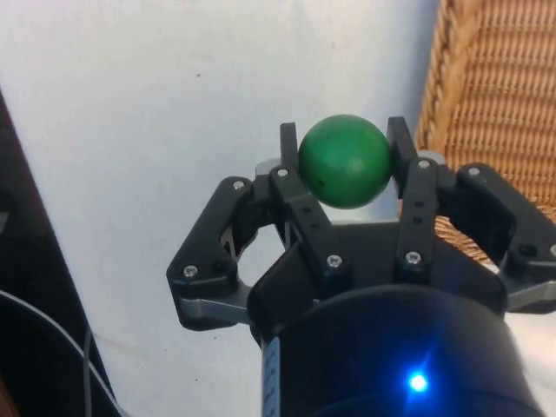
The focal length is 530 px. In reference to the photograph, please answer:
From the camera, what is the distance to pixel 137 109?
471 millimetres

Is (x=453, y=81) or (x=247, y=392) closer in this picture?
(x=453, y=81)

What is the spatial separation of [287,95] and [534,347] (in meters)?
0.39

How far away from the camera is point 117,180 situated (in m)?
0.52

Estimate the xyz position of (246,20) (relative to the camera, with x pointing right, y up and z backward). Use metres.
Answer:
(-0.026, 0.154, -0.415)

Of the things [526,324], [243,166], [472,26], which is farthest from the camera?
[526,324]

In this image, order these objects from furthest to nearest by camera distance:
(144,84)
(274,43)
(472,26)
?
(144,84) → (274,43) → (472,26)

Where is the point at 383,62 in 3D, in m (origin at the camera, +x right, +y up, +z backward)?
(0.082, 0.123, -0.421)

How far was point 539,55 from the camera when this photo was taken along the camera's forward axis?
39.4 centimetres

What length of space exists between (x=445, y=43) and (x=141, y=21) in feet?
0.77

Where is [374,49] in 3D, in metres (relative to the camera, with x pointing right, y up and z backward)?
(0.075, 0.132, -0.416)

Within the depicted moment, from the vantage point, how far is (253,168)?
1.612 feet

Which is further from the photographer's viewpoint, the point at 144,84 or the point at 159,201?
the point at 159,201

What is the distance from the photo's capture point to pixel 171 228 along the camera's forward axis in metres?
0.55

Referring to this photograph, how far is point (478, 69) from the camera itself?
40.4 cm

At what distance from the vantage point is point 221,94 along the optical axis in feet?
1.49

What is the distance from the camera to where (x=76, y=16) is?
0.43 metres

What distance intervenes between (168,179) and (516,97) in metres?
0.31

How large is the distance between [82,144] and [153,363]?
1.020ft

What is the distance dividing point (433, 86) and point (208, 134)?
0.20 meters

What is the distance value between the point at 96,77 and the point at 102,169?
0.305 feet

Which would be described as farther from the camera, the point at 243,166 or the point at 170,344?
the point at 170,344

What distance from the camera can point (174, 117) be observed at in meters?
0.47
